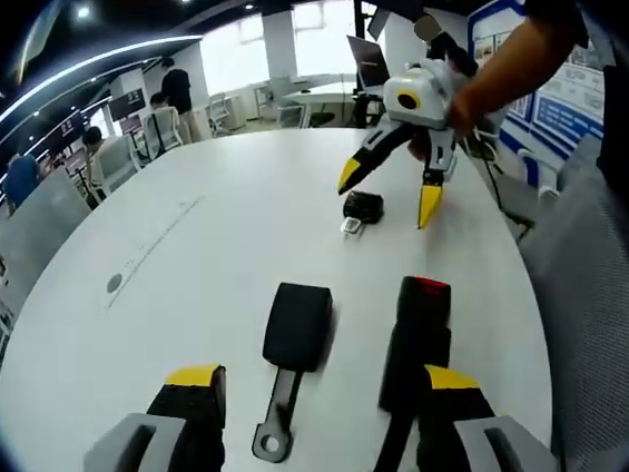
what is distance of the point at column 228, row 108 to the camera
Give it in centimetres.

The camera is 414 centimetres from the point at column 228, row 108.

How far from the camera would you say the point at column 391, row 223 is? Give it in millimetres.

It's 310 millimetres away.

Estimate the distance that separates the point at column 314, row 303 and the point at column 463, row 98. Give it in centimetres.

Somewhere around 30 centimetres.

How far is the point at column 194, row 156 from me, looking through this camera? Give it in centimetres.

Approximately 69 centimetres.

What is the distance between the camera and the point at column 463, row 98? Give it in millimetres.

Close to 217 millimetres.

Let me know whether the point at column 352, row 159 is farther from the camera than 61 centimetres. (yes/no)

no

